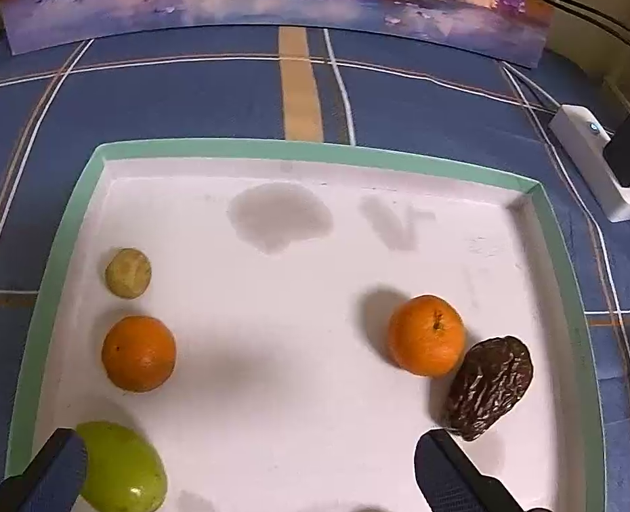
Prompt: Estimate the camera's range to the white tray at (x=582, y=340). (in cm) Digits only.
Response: 20.5

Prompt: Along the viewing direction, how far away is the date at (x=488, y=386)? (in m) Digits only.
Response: 0.179

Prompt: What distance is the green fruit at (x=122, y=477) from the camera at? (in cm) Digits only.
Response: 13.3

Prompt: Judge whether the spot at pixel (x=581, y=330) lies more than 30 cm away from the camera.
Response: no

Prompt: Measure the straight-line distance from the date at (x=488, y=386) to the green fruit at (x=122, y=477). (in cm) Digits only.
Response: 16.8

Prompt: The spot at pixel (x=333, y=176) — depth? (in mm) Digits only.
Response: 259

